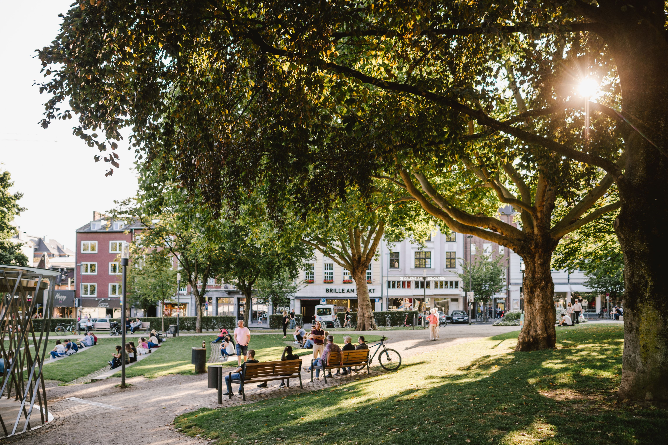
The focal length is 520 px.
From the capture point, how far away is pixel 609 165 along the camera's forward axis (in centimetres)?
820

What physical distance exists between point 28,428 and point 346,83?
8721 millimetres

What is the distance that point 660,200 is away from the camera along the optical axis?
764cm

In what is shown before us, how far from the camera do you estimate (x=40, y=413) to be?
1078cm

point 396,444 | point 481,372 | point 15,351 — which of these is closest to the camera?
point 396,444

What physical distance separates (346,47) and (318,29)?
5.46 meters

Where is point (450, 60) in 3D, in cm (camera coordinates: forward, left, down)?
(1069, -238, -332)

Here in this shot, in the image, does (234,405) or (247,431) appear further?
(234,405)

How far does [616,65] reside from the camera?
9.52 m

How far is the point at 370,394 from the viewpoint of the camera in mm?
11141

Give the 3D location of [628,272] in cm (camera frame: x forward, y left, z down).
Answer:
(788, -444, 75)

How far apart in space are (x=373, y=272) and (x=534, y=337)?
4598 centimetres

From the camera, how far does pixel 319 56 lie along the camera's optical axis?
8266 millimetres

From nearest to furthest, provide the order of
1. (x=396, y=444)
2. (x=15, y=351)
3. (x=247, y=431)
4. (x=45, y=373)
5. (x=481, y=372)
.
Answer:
(x=396, y=444) → (x=247, y=431) → (x=15, y=351) → (x=481, y=372) → (x=45, y=373)

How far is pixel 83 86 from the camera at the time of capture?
8039 millimetres

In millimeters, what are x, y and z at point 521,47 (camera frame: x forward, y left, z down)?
(11570, -4166, -3880)

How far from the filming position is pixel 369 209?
17.6 meters

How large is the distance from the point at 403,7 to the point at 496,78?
23.0ft

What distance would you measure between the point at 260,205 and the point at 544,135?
8.92 meters

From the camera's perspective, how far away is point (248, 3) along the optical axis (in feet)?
27.7

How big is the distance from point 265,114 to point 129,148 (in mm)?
2750

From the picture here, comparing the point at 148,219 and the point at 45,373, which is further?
the point at 148,219
